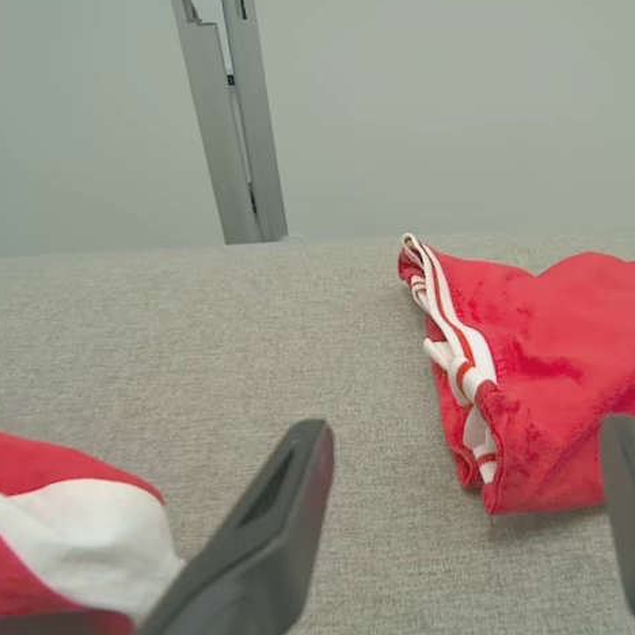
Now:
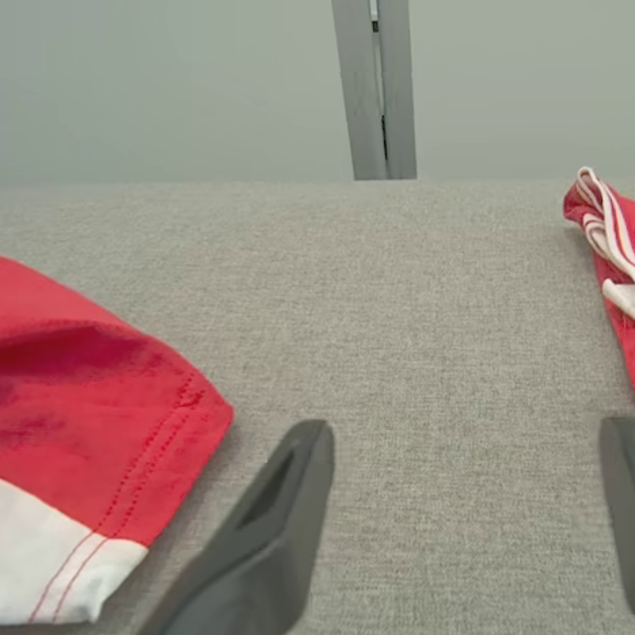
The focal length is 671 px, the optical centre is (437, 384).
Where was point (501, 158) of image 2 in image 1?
[369, 212]
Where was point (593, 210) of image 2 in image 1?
[419, 272]
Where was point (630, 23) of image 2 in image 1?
[477, 84]
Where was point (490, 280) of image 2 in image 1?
[326, 343]
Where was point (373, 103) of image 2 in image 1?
[238, 165]
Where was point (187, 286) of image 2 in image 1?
[20, 369]
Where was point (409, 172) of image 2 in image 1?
[280, 230]
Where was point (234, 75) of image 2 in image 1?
[92, 142]
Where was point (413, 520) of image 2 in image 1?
hidden
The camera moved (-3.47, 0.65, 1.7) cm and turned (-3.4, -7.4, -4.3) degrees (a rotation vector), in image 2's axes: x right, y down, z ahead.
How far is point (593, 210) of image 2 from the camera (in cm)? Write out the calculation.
Same point in image 1: (419, 272)
Lens distortion: small
Without the rotation = (419, 272) rotated by (3.4, 7.4, 4.3) degrees = (516, 232)
Parallax in x = 516 - 593 = -77 px
Pixels from centre = 516 - 437 = 79 px
Depth = (focal length * move right - pixels from centre * move ahead) / parallax = (671 * (-3.47) - 79 * 1.7) / (-77) = (-2328.37 - 134.3) / (-77) = -2462.67 / (-77) = 32.0 cm
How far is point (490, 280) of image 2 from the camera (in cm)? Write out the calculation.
Same point in image 1: (326, 343)
Lens distortion: small
Without the rotation = (326, 343) rotated by (3.4, 7.4, 4.3) degrees = (418, 299)
Parallax in x = 418 - 490 = -72 px
Pixels from centre = 418 - 437 = -19 px
Depth = (focal length * move right - pixels from centre * move ahead) / parallax = (671 * (-3.47) - (-19) * 1.7) / (-72) = (-2328.37 - (-32.3)) / (-72) = -2296.07 / (-72) = 31.9 cm
